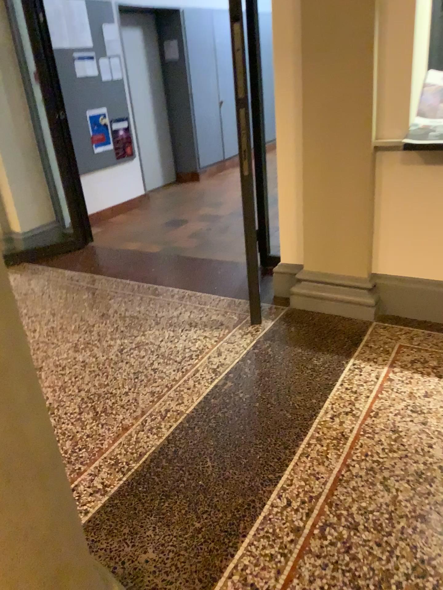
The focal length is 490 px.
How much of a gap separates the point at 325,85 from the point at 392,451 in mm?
1803

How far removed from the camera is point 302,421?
2.09 metres

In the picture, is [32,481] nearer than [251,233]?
Yes

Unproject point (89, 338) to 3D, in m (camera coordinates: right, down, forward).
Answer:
(-0.79, 0.31, 2.97)

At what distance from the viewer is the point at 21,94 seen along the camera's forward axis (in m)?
4.25

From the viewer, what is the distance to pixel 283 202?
2984 millimetres

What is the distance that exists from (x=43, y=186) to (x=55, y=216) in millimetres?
301

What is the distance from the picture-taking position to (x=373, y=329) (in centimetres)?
274

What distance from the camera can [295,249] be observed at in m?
3.04

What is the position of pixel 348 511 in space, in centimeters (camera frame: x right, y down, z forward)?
(43, 75, 166)

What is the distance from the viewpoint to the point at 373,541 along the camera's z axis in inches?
61.0

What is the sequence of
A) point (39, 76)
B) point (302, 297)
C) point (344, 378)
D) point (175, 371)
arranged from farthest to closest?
point (39, 76), point (302, 297), point (175, 371), point (344, 378)

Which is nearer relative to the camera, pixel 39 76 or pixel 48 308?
pixel 48 308

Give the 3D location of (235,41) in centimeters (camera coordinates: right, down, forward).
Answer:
(7, -116, 229)

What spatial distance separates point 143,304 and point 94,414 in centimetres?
120

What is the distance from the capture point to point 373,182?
2.68 m

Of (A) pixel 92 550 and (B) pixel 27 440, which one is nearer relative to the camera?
(B) pixel 27 440

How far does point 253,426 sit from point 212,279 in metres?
1.72

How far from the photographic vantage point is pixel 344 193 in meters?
2.72

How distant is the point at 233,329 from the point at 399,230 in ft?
3.58

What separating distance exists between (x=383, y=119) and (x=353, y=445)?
64.1 inches

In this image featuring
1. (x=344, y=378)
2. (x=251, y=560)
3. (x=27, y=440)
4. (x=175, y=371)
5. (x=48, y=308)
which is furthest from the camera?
(x=48, y=308)

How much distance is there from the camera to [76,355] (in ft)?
9.23
